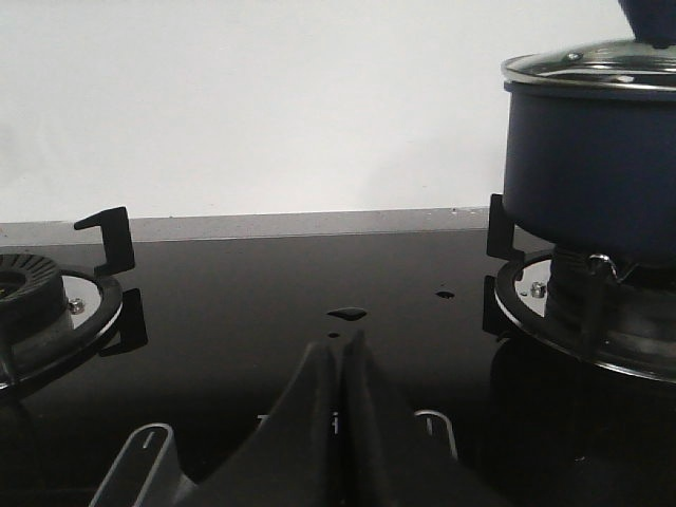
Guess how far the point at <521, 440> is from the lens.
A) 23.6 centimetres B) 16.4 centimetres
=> A
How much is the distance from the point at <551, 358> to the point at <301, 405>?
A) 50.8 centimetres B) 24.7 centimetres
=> B
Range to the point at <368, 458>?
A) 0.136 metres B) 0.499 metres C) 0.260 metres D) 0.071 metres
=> D
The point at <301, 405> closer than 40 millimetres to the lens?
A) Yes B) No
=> B
